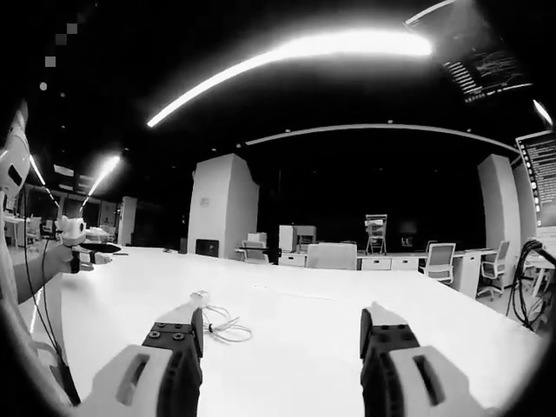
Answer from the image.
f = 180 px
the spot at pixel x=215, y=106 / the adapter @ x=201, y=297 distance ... 2.6 meters
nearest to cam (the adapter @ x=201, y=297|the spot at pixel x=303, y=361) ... the spot at pixel x=303, y=361
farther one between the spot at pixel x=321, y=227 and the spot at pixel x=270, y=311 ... the spot at pixel x=321, y=227
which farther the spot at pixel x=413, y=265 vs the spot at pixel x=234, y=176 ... the spot at pixel x=234, y=176
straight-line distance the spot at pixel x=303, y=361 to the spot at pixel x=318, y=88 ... 2.5 meters
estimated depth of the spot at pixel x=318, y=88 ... 1.8 meters
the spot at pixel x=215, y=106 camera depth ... 2.1 meters
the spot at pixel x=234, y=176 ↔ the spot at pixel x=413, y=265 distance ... 3.2 meters
